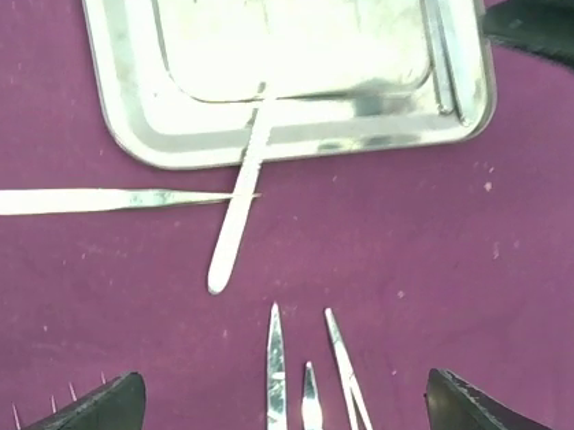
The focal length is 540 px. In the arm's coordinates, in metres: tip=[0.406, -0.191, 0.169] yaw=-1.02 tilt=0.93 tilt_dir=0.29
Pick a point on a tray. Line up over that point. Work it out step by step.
Tray: pixel (369, 47)
Spot straight below the gripper: (206, 346)
Gap right in the picture: about 0.097 m
Gap up in the picture: about 0.185 m
Picture right, in the arm's axes = (cos(yaw), sin(yaw)) = (cos(-1.02), sin(-1.02)) = (0.523, -0.852)
Picture up, in the arm's axes = (-sin(yaw), cos(yaw)) = (0.852, 0.523)
Move = gap right * picture right + gap up * picture up = 0.097 * (0.523, -0.852) + 0.185 * (0.852, 0.523) = (0.208, 0.014) m
Goal = tip + move = (0.406, -0.191) + (0.208, 0.014) = (0.614, -0.177) m
Distance to move = sqrt(0.208^2 + 0.014^2) = 0.208 m
Lined up before moving (within 0.02 m)? 0.208 >= 0.02, so no
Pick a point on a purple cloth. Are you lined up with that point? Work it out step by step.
Purple cloth: pixel (523, 258)
Spot straight below the gripper: (206, 346)
Gap right in the picture: about 0.219 m
Gap up in the picture: about 0.058 m
Picture right, in the arm's axes = (cos(yaw), sin(yaw)) = (cos(-1.02), sin(-1.02)) = (0.523, -0.852)
Picture up, in the arm's axes = (-sin(yaw), cos(yaw)) = (0.852, 0.523)
Move = gap right * picture right + gap up * picture up = 0.219 * (0.523, -0.852) + 0.058 * (0.852, 0.523) = (0.164, -0.156) m
Goal = tip + move = (0.406, -0.191) + (0.164, -0.156) = (0.570, -0.347) m
Distance to move = sqrt(0.164^2 + (-0.156)^2) = 0.226 m
Lined up (within 0.02 m)? 0.226 >= 0.02, so no
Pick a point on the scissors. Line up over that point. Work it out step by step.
Scissors: pixel (354, 399)
Spot straight below the gripper: (206, 346)
Gap right in the picture: about 0.089 m
Gap up in the picture: about -0.032 m
Picture right, in the arm's axes = (cos(yaw), sin(yaw)) = (cos(-1.02), sin(-1.02)) = (0.523, -0.852)
Picture up, in the arm's axes = (-sin(yaw), cos(yaw)) = (0.852, 0.523)
Move = gap right * picture right + gap up * picture up = 0.089 * (0.523, -0.852) + (-0.032) * (0.852, 0.523) = (0.019, -0.093) m
Goal = tip + move = (0.406, -0.191) + (0.019, -0.093) = (0.425, -0.284) m
Distance to move = sqrt(0.019^2 + (-0.093)^2) = 0.095 m
Lined up before moving (within 0.02 m)? 0.095 >= 0.02, so no
